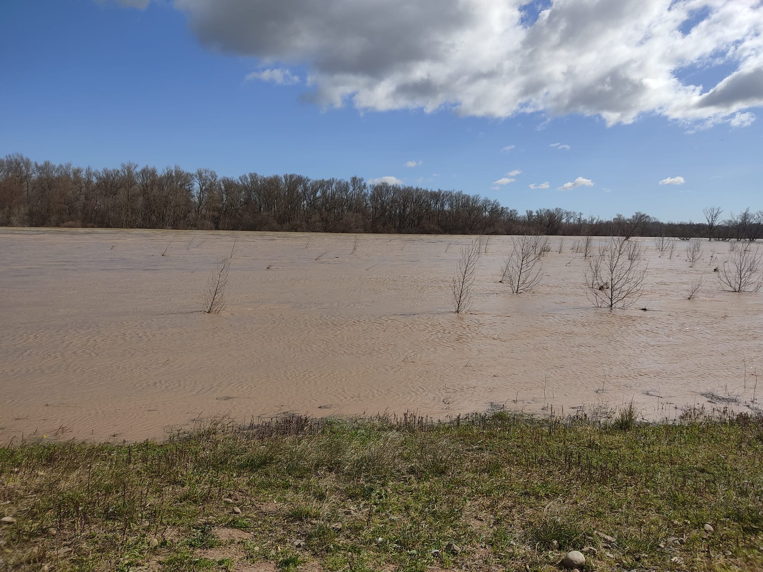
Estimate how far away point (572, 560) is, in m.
3.035
